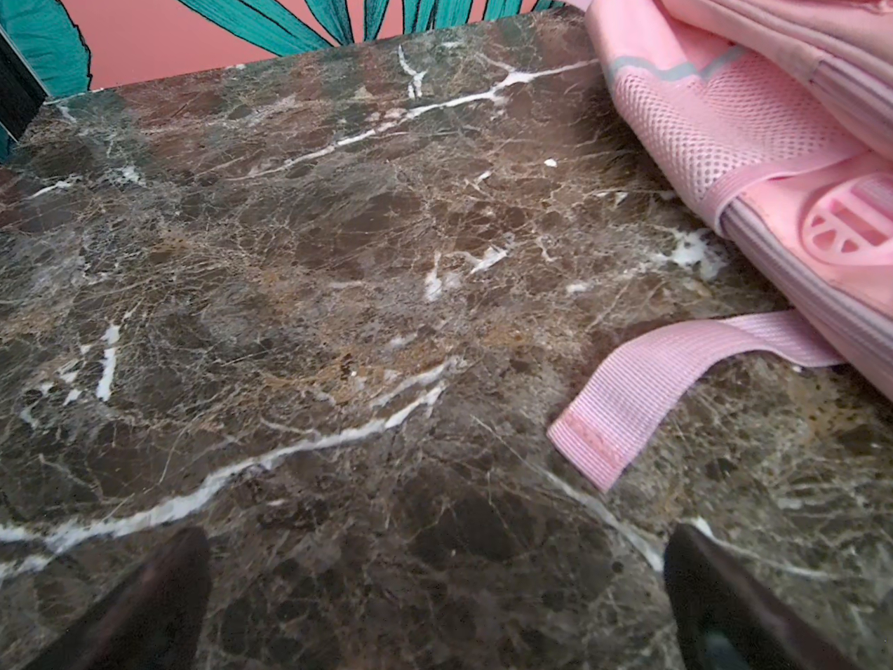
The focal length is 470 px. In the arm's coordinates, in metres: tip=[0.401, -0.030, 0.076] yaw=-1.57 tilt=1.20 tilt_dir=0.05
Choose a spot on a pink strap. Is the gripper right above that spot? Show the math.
Pink strap: at (602, 431)
Spot straight below the gripper: (455, 614)
Gap right in the picture ≈ 0.053 m
Gap up in the picture ≈ 0.046 m
Picture right, in the arm's axes = (cos(yaw), sin(yaw)) = (cos(-1.57), sin(-1.57)) = (0.001, -1.000)
Picture up, in the arm's axes = (-sin(yaw), cos(yaw)) = (1.000, 0.001)
Move = gap right × picture right + gap up × picture up = 0.053 × (0.001, -1.000) + 0.046 × (1.000, 0.001) = (0.046, -0.053) m
Target = tip + move = (0.401, -0.030) + (0.046, -0.053) = (0.447, -0.083) m
Length of the move = √(0.046² + (-0.053)²) = 0.070 m
Lined up (within 0.02 m)? 0.070 ≥ 0.02, so no
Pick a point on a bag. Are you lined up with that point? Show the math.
Bag: at (860, 62)
Spot straight below the gripper: (455, 614)
Gap right in the picture ≈ 0.159 m
Gap up in the picture ≈ 0.142 m
Picture right, in the arm's axes = (cos(yaw), sin(yaw)) = (cos(-1.57), sin(-1.57)) = (0.001, -1.000)
Picture up, in the arm's axes = (-sin(yaw), cos(yaw)) = (1.000, 0.001)
Move = gap right × picture right + gap up × picture up = 0.159 × (0.001, -1.000) + 0.142 × (1.000, 0.001) = (0.142, -0.159) m
Target = tip + move = (0.401, -0.030) + (0.142, -0.159) = (0.543, -0.189) m
Length of the move = √(0.142² + (-0.159)²) = 0.213 m
Lined up (within 0.02 m)? 0.213 ≥ 0.02, so no
